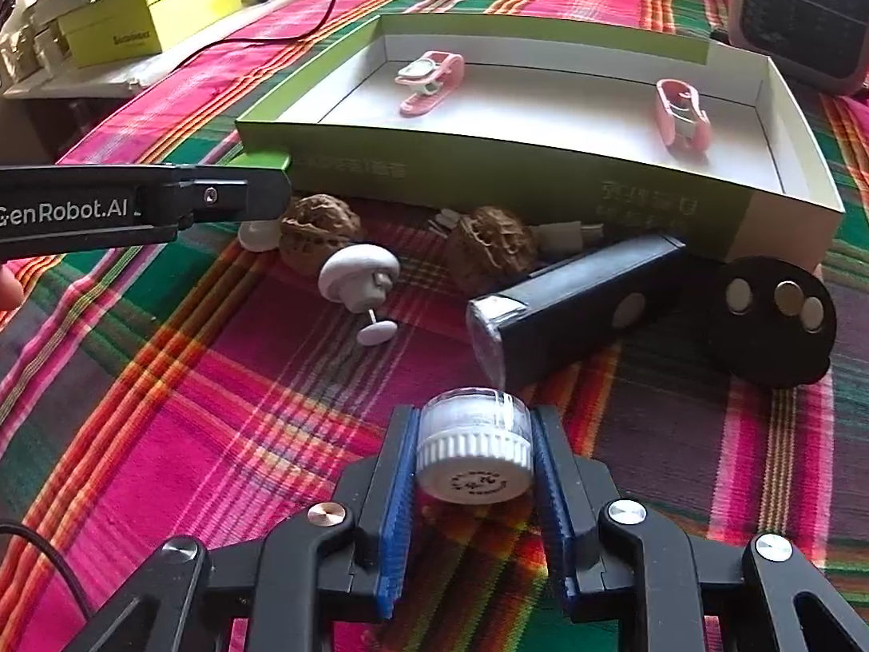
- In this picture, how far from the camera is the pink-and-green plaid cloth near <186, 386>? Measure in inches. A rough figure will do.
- 6in.
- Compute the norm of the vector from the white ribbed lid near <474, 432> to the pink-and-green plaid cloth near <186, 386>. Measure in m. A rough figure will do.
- 0.10m.
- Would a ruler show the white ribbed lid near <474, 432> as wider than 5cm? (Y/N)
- N.
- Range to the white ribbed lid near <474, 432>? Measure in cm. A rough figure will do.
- 10cm.
